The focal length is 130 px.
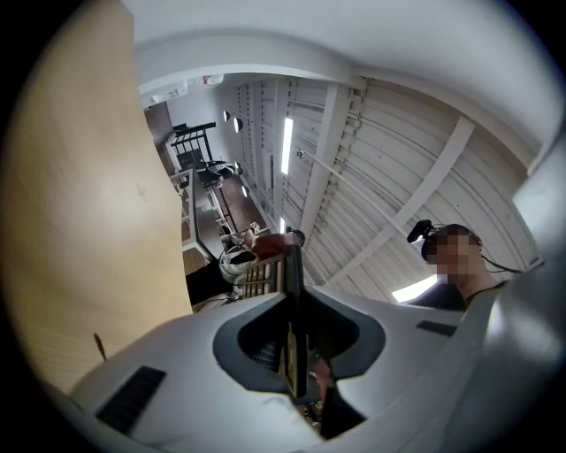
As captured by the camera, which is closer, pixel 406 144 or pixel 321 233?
pixel 406 144

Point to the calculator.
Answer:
[293,310]

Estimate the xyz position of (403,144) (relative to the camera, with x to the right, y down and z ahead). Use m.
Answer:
(1.314, -0.929, 1.168)

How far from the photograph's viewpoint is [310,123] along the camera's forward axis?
2.283 metres

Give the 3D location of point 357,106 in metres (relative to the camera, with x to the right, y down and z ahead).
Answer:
(0.906, -1.633, 1.399)

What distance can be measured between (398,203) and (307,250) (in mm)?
3407

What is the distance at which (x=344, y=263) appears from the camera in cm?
313.2

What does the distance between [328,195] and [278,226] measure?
263.9cm

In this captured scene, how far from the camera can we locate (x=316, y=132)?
227.7cm

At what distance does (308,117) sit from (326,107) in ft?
3.027

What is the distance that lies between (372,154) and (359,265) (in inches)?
85.92

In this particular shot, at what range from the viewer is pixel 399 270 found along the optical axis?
1.805 metres

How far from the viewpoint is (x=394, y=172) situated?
142.0 cm

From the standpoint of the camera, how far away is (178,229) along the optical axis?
523 millimetres

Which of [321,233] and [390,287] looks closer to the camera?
[390,287]

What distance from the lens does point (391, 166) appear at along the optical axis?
56.38 inches

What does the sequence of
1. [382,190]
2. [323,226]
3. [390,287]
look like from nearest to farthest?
[382,190], [390,287], [323,226]

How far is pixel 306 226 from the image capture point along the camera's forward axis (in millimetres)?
3608
